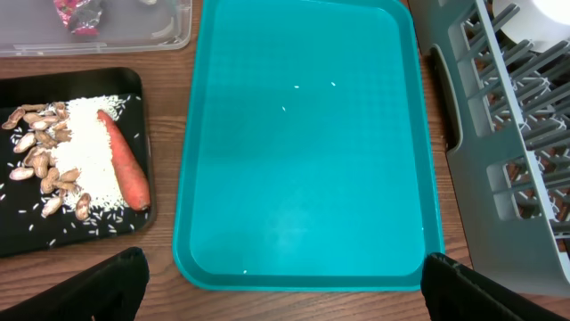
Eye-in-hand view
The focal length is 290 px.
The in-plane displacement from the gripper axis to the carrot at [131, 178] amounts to 6.3 inches to the left and 3.0 inches down.
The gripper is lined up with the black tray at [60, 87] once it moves 10.1 inches to the left and 0.2 inches up.
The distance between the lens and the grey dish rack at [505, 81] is 11.9 inches.
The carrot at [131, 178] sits 10.3 inches from the gripper's fingertips.
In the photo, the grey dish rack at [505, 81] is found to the right of the gripper.
